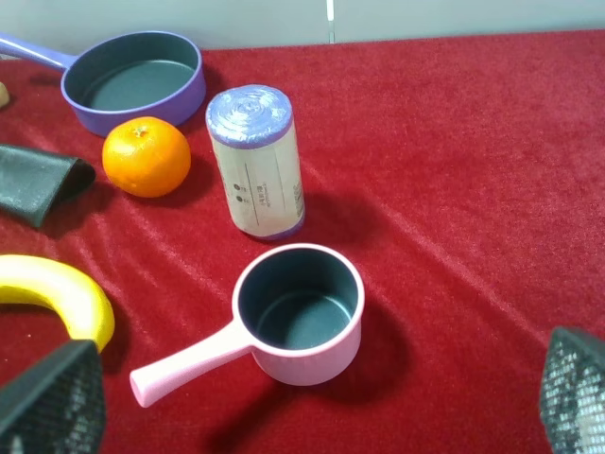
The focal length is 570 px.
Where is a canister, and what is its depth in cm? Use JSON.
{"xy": [256, 161], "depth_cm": 40.3}
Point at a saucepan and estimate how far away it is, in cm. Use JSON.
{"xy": [301, 313], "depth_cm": 42.3}
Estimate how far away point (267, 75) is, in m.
0.627
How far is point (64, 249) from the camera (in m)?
0.485
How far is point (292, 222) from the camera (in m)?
0.466
